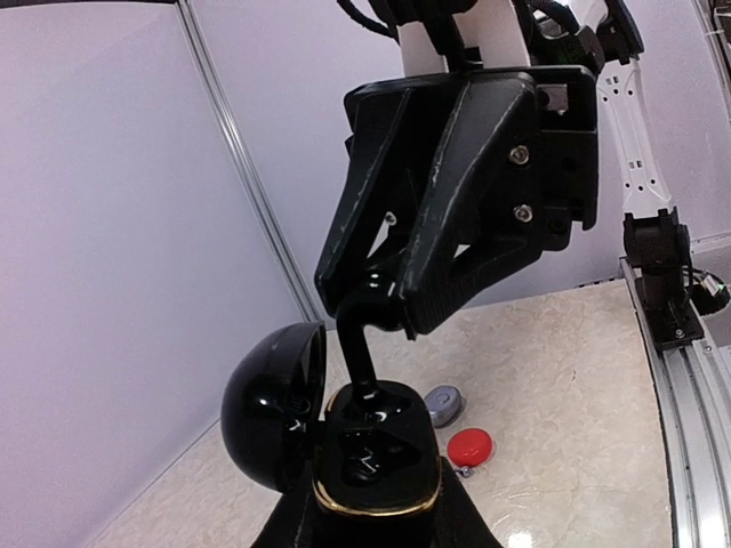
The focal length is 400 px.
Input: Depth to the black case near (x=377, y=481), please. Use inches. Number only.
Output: 2.6
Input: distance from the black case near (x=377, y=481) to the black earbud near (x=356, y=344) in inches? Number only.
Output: 1.5
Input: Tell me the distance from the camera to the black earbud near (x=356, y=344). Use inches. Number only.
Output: 3.8
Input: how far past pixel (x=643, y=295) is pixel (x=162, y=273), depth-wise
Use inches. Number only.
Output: 8.3
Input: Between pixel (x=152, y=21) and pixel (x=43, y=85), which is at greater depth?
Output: pixel (x=152, y=21)
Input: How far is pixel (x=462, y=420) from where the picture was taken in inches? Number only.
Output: 18.2
